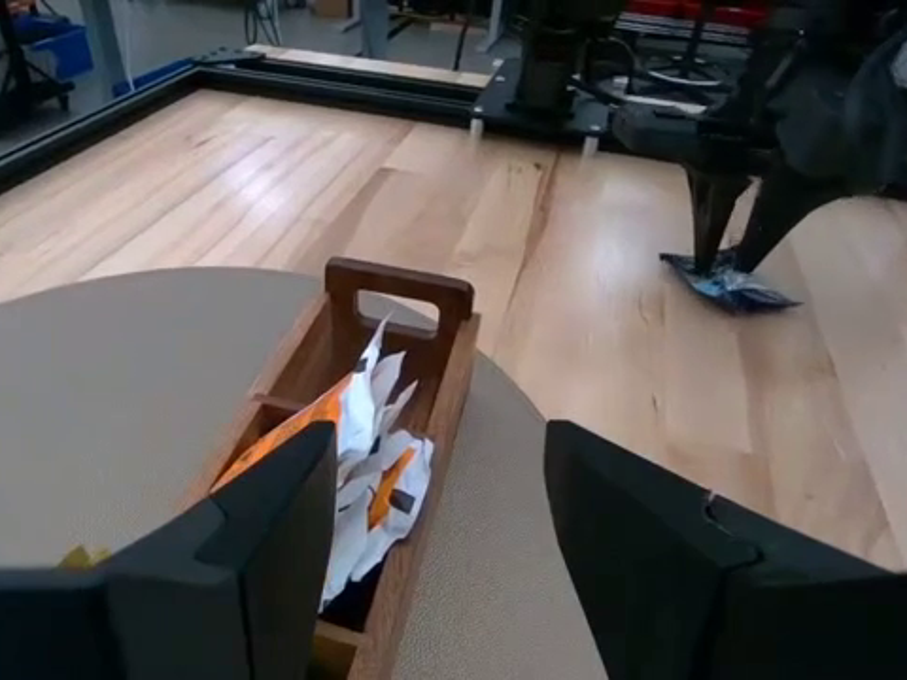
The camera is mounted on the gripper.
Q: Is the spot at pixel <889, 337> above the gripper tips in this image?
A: Yes.
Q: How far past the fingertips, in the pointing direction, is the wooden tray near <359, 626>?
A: 4.0 cm.
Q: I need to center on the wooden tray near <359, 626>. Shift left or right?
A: Left.
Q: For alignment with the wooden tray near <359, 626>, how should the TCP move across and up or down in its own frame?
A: 1.8 cm to the left, then 7.9 cm down.
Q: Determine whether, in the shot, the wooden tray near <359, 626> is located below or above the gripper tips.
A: Below.
